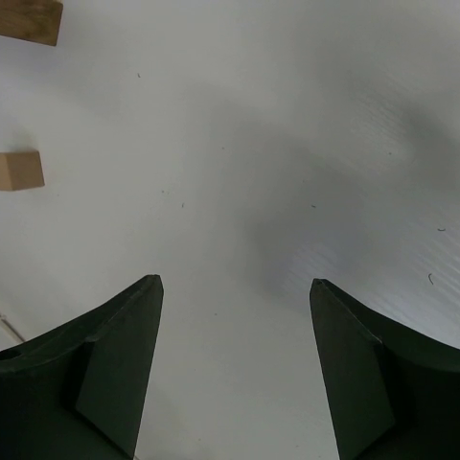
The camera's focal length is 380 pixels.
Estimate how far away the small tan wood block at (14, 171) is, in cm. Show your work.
True span ≈ 2.9 cm
Opposite edges: (13, 153), (15, 190)
Span in pixels = √((15 - 13)² + (190 - 153)²) = 37 px
Depth = focal length × true span / span in pixels = 380 × 2.9 / 37 = 29.8 cm
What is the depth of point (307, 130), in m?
0.211
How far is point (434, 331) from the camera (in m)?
0.208
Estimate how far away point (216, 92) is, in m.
0.229
